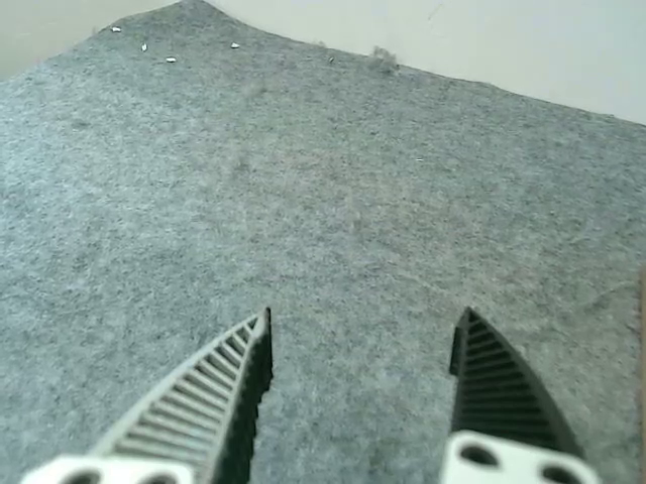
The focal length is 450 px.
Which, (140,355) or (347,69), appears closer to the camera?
(140,355)

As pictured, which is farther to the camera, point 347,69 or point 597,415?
point 347,69

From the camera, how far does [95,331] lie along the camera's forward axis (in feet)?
0.709

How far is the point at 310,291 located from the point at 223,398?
14.5 centimetres

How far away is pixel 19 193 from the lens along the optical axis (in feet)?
0.886

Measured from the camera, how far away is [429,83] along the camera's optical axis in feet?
1.160

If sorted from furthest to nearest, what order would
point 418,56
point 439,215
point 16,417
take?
point 418,56 > point 439,215 > point 16,417

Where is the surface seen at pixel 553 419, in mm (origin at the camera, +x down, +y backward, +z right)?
(34, -88, 45)

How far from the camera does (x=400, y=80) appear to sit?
1.166 feet

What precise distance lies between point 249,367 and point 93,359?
0.461ft

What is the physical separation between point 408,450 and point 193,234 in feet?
0.514

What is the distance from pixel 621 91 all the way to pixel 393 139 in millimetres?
206

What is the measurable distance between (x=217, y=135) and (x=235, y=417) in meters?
0.255

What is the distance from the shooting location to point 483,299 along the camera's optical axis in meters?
0.235

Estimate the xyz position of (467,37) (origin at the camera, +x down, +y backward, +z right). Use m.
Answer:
(-0.180, -0.396, 0.127)

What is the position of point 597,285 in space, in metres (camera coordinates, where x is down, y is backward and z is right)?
(0.022, -0.244, 0.147)

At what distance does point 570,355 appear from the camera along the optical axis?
21.8 centimetres

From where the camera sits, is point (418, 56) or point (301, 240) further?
point (418, 56)

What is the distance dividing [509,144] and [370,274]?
146 millimetres

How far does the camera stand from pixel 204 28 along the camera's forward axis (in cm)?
40.0

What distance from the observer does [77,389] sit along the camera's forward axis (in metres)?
0.199

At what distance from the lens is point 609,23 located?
0.359 meters

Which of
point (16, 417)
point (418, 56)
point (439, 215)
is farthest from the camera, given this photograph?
point (418, 56)
